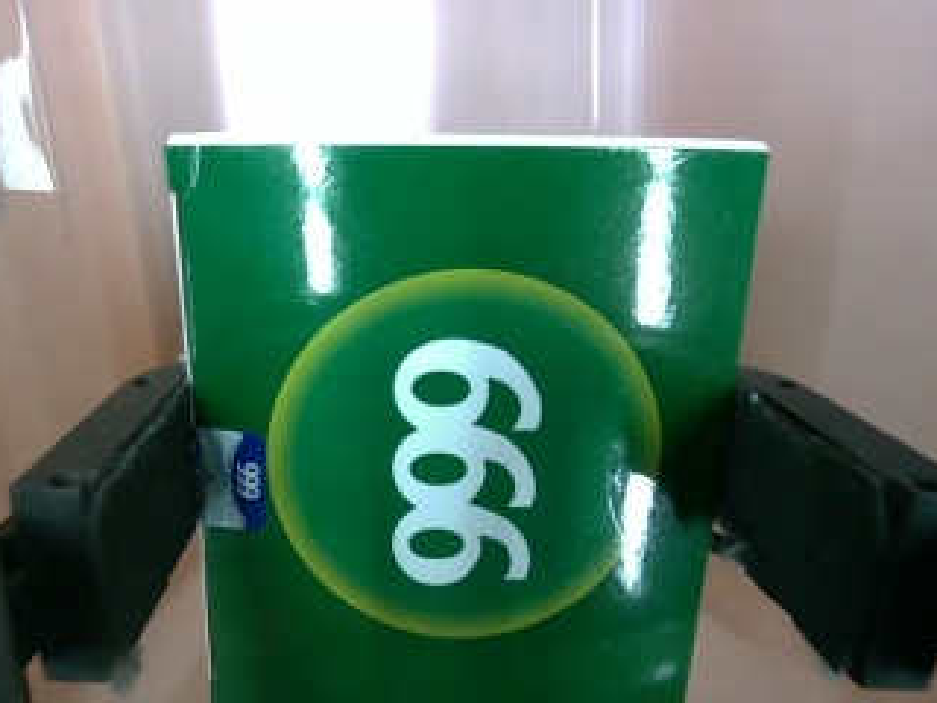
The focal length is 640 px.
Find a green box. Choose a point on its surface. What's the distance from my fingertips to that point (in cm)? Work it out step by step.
Where the fingertips would meet: at (444, 388), depth ≈ 11.2 cm
Green box: at (467, 294), depth ≈ 7.9 cm
Ahead = object depth − fingertip depth = 7.9 − 11.2 = -3.3 cm
Right of the fingertips ≈ 0.0 cm
Down from the fingertips ≈ -1.4 cm
Distance = √(ahead² + right² + down²) = √((-3.3)² + 0.0² + (-1.4)²) = 3.6 cm
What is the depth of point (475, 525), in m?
0.09
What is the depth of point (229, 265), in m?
0.08
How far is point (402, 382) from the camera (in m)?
0.08
